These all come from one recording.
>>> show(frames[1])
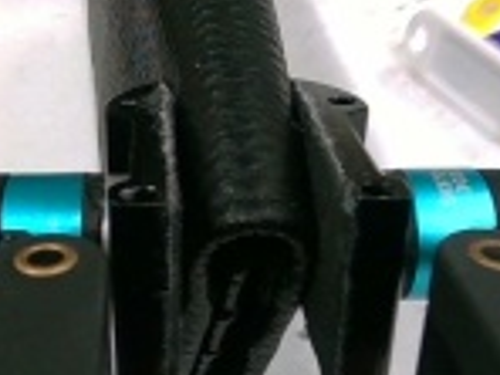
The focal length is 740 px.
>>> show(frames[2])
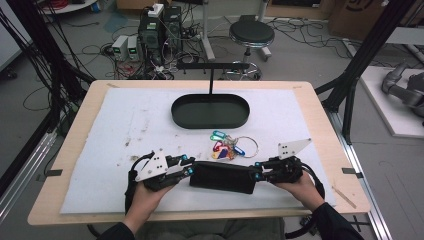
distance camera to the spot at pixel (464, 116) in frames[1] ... 205 millimeters
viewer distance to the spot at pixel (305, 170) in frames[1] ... 100 millimeters
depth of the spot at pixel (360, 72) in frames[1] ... 223 millimeters
